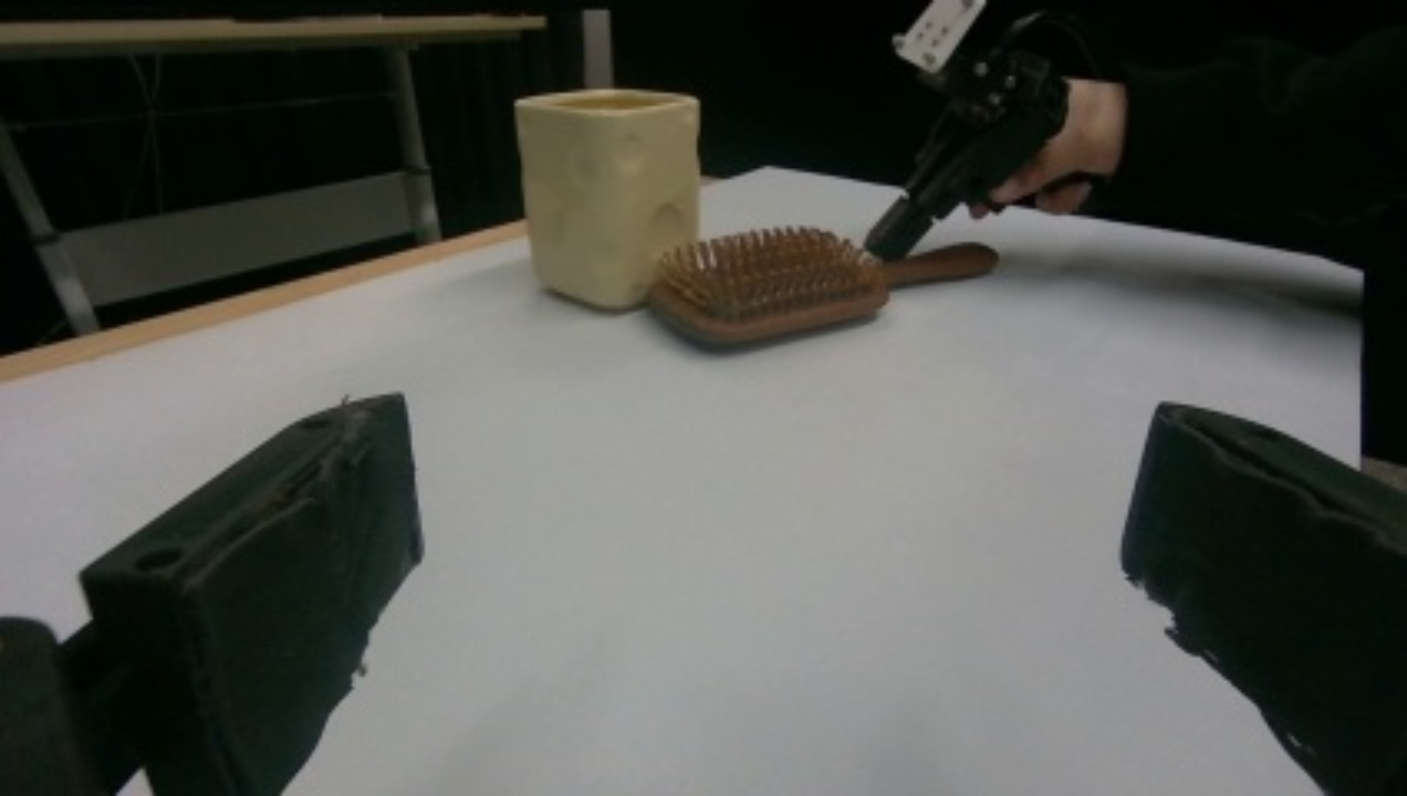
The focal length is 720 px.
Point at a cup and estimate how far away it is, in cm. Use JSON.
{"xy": [608, 140], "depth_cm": 36.1}
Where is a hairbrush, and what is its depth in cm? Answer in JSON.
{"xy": [754, 286], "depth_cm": 36.7}
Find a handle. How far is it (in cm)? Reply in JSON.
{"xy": [960, 260], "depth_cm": 46.6}
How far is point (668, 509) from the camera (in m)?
0.254
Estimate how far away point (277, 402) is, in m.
0.319
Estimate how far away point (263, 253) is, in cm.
161.8
